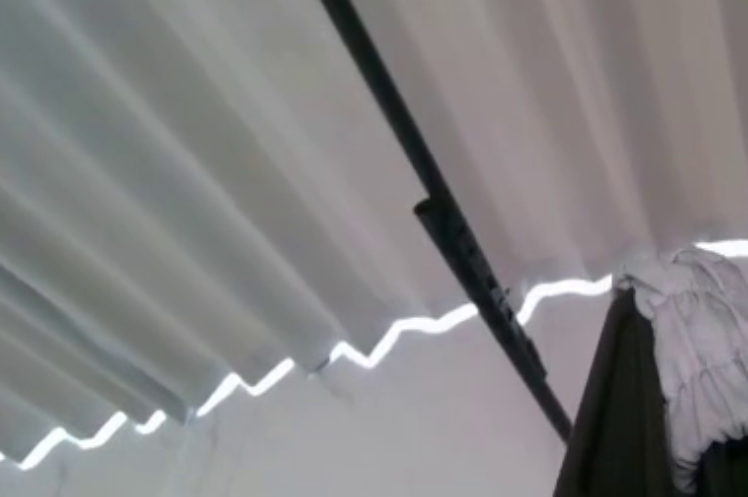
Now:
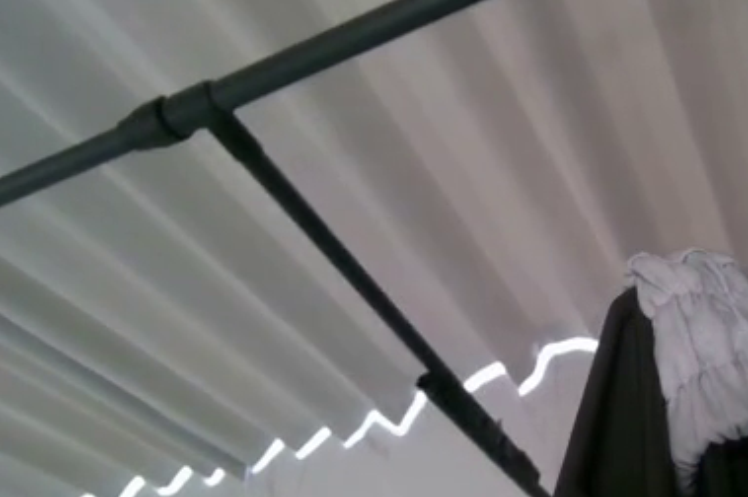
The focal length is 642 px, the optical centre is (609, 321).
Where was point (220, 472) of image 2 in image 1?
[159, 416]
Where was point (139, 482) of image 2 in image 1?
[58, 434]
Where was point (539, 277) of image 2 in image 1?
[538, 198]
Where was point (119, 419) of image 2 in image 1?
[38, 346]
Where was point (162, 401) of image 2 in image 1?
[92, 326]
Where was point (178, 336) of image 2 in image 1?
[116, 243]
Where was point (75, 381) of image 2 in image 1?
out of view
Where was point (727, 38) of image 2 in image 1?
out of view
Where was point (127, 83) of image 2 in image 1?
out of view
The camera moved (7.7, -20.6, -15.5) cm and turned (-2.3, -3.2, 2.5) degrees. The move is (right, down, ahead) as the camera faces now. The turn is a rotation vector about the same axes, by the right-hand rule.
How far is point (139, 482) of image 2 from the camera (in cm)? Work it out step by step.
Same point in image 1: (58, 434)
Lens distortion: too large to triangulate
Estimated depth ≈ 189.1 cm
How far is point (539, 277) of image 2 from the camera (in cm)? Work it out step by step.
Same point in image 1: (538, 198)
Lens distortion: small
With the camera's turn undone = (538, 198) rotated by (2.3, 3.2, -2.5) degrees = (568, 174)
Parallax in y = 174 - 277 = -103 px
Pixels from centre = 174 - 321 = -147 px
Depth = (focal length · move down - pixels from centre · move ahead) / parallax = (642 · (-20.6) - (-147) · (-15.5)) / (-103) = (-13225.2 - 2278.5) / (-103) = -15503.7 / (-103) = 150.5 cm
